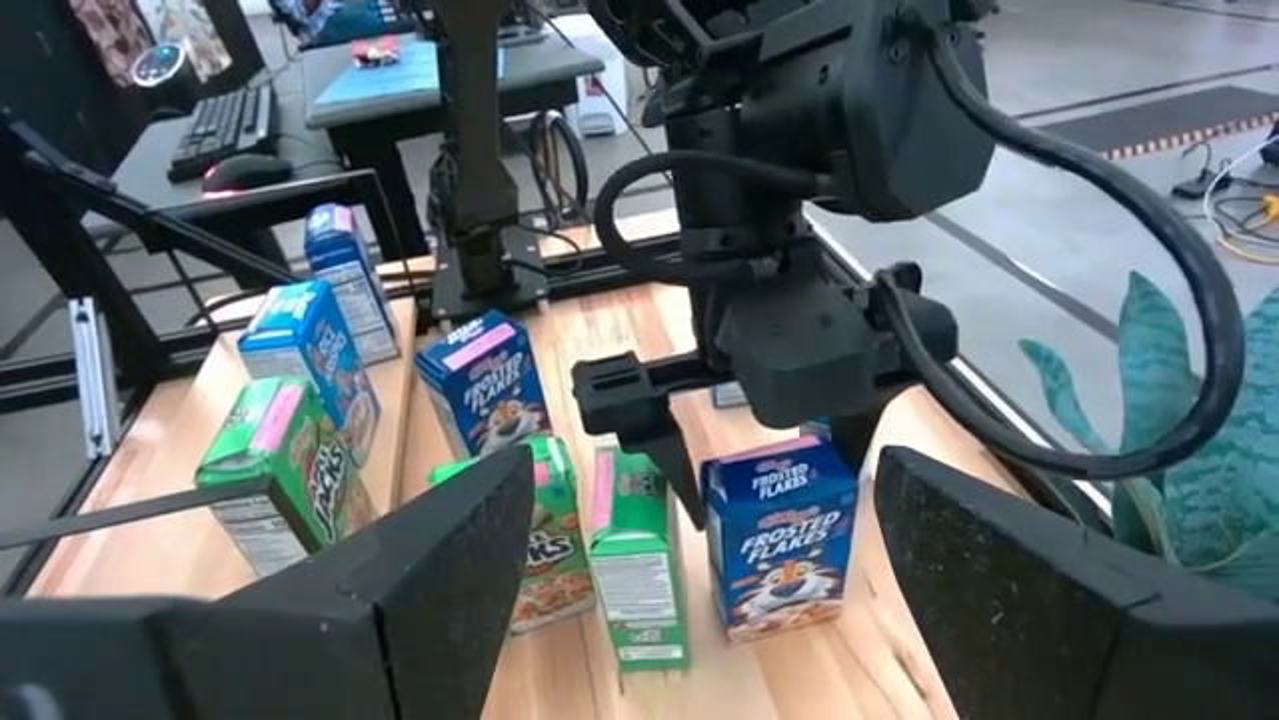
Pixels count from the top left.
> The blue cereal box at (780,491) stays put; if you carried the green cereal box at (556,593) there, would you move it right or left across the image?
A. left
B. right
B
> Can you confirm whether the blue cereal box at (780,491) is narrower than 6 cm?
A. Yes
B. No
B
